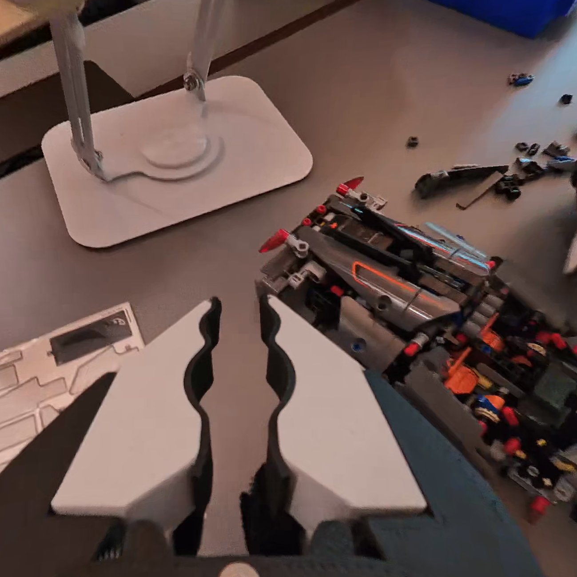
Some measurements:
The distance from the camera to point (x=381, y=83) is 17.0 in.
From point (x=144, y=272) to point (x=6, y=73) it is 12.8 in.
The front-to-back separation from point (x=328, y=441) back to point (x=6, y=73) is 12.7 in.
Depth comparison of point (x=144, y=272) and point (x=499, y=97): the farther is point (x=499, y=97).
